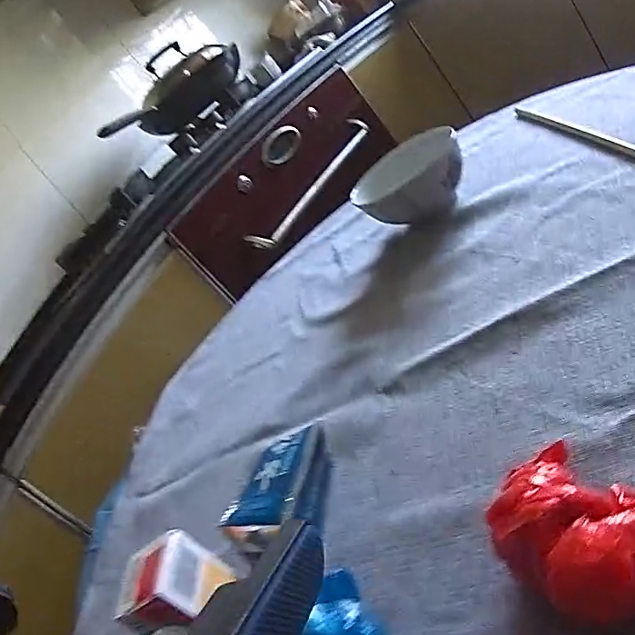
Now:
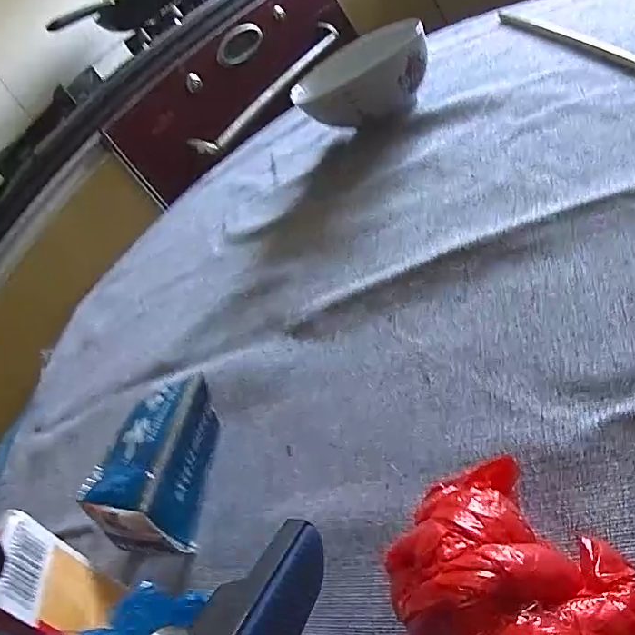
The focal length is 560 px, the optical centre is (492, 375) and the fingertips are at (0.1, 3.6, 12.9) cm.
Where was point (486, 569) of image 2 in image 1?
[552, 497]
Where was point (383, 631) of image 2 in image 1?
[483, 582]
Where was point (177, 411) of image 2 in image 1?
[303, 450]
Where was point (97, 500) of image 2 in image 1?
[241, 522]
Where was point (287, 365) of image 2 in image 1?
[384, 415]
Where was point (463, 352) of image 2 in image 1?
[522, 389]
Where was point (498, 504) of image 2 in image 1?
[556, 469]
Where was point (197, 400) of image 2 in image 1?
[317, 443]
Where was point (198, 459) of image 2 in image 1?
[319, 489]
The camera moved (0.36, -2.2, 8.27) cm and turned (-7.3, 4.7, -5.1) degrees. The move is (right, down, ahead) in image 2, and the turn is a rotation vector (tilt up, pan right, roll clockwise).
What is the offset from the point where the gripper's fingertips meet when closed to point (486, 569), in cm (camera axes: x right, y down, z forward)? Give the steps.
Match in image 1: (552, 497)
Lens distortion: small
With the camera's turn undone = (552, 497) rotated by (7.3, -4.7, 5.1) degrees = (497, 426)
Parallax in y = 426 − 569 = -143 px
Pixels from centre = 426 − 375 = 51 px
Depth = (focal length × move down − pixels from centre × move ahead) / parallax = (560 × (-2.2) − 51 × 8.27) / (-143) = (-1232 − 421.77) / (-143) = -1653.77 / (-143) = 11.6 cm
Right of the camera = (x − centre x) × depth / focal length = (486 − 492) × 11.6 / 560 = -0.1 cm
Down from the camera = (y − centre y) × depth / focal length = (569 − 375) × 11.6 / 560 = 4.0 cm
Offset = (right, down, depth) − fingertips = (-0.1, 4.0, 11.6) − (0.1, 3.6, 12.9) = (-0.2, 0.4, -1.3) cm
Between the fingers? yes
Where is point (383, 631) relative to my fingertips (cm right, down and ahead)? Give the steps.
Match in image 1: (483, 582)
Lens distortion: too large to triangulate
Depth by eye ≈ 16.2 cm
Right of the camera ≈ -3.4 cm
Down from the camera ≈ 8.1 cm
Offset = (right, down, depth) − fingertips = (-3.4, 8.1, 16.2) − (0.1, 3.6, 12.9) = (-3.5, 4.5, 3.3) cm
Between the fingers? no
